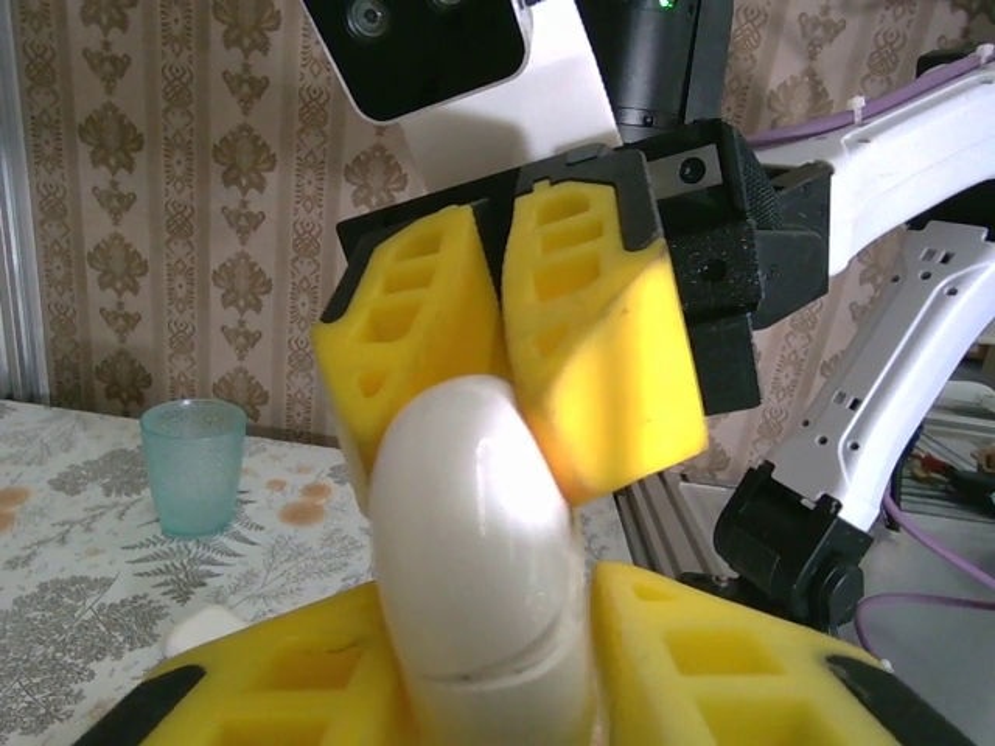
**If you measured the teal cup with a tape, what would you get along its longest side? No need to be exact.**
4 inches.

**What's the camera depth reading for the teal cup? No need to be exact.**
18 inches.

